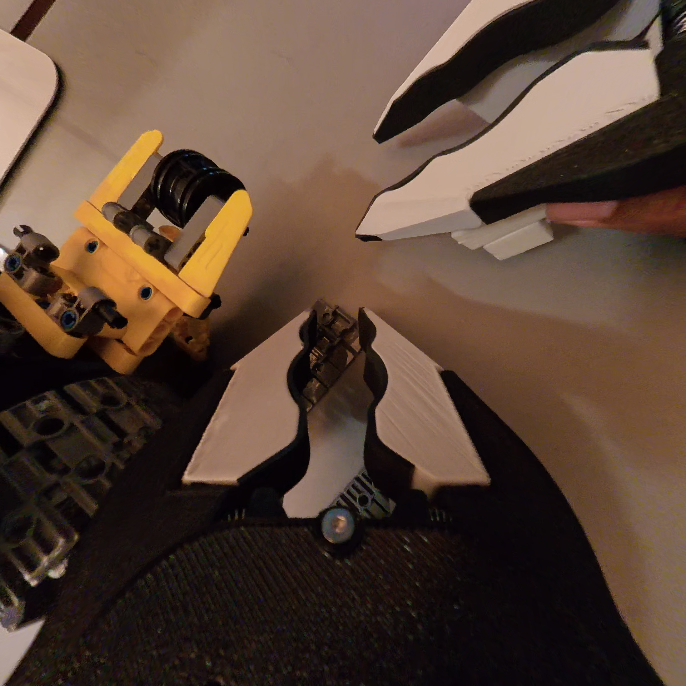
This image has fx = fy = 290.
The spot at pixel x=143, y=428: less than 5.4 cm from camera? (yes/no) No
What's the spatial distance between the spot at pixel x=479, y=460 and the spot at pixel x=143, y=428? About 9.1 cm
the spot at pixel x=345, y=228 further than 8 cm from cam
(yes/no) Yes
